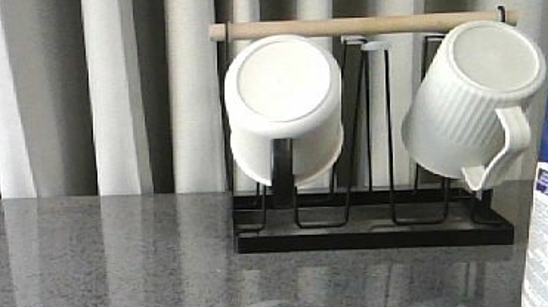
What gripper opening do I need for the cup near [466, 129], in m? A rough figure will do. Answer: It measures about 0.08 m.
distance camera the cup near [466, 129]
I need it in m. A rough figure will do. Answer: It's 0.53 m away.
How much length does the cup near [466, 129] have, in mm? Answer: 116 mm end to end.
